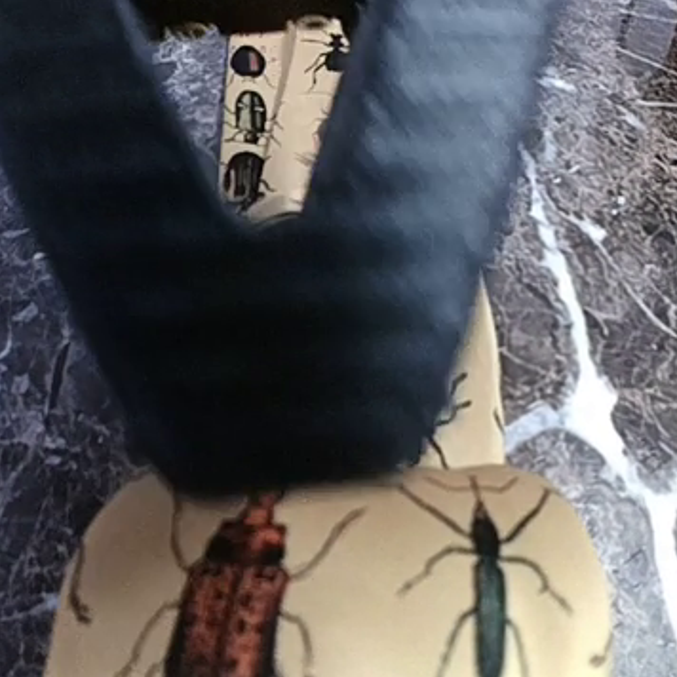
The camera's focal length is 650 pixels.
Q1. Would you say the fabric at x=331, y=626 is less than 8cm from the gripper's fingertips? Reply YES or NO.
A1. YES

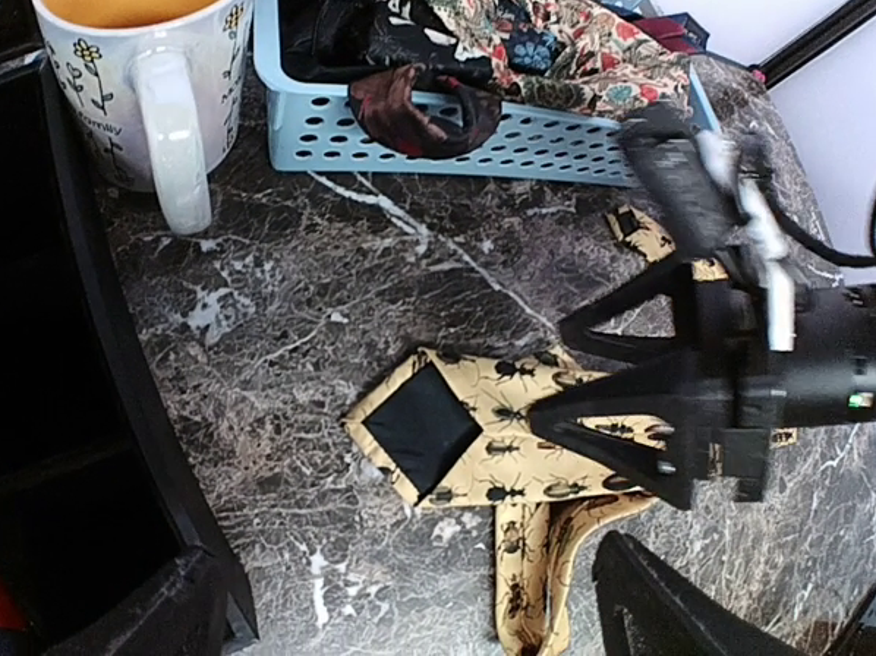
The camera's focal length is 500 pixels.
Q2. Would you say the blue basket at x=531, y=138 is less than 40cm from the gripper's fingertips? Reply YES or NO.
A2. YES

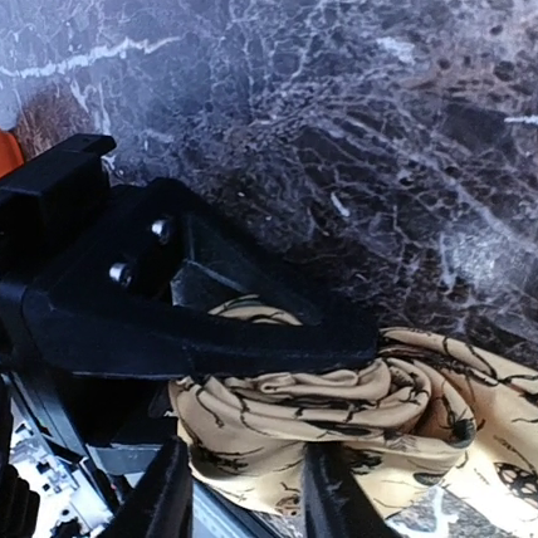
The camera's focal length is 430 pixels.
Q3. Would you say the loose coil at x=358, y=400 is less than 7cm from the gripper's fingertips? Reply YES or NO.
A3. YES

